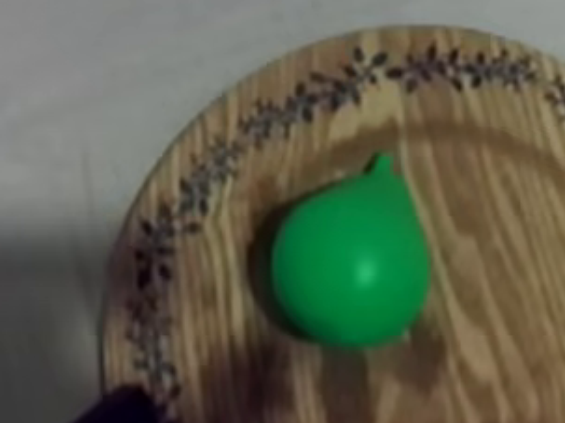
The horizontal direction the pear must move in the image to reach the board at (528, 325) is right.
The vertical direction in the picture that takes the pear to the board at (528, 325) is down.
